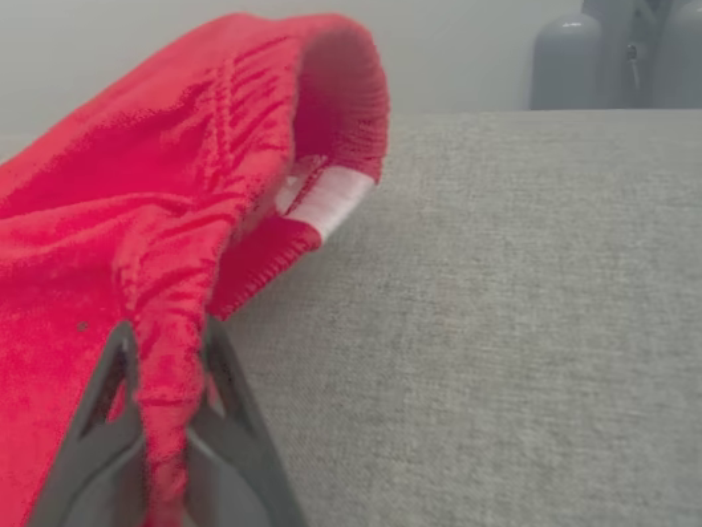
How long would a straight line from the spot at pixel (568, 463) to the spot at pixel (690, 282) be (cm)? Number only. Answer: 5.6
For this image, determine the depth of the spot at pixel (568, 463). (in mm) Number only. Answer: 136
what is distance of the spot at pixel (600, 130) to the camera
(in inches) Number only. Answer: 8.7
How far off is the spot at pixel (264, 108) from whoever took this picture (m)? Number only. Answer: 0.118
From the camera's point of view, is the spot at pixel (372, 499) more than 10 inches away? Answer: No
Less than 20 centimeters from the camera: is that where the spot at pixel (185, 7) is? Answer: No
